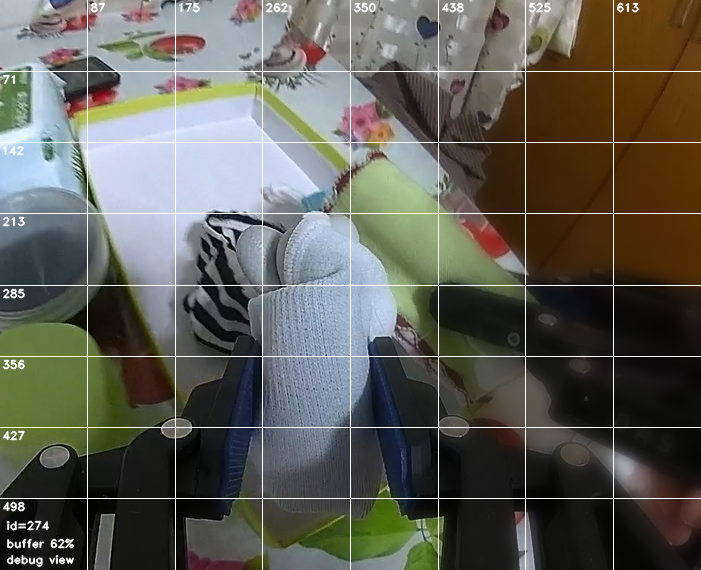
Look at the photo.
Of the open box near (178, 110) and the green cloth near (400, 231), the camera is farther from the open box.
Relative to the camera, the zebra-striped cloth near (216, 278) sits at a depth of 17cm.
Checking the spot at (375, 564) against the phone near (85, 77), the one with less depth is the spot at (375, 564).
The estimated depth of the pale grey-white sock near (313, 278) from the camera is 11cm.
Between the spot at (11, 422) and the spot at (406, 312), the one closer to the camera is the spot at (11, 422).
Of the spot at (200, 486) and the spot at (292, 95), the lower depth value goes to the spot at (200, 486).
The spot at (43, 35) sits 35cm from the camera.
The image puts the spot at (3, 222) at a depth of 13cm.
